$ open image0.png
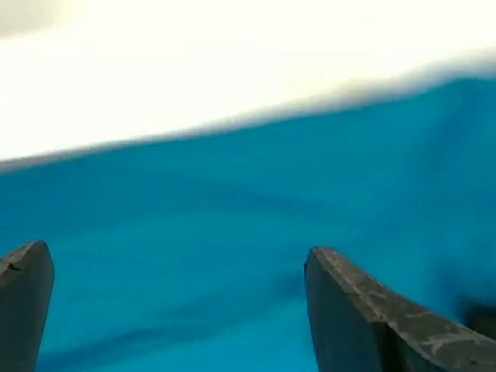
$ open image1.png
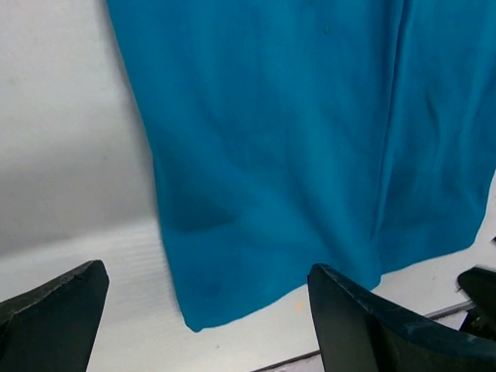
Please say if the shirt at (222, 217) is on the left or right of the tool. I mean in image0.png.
right

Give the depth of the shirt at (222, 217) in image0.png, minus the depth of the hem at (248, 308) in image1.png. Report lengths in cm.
5.5

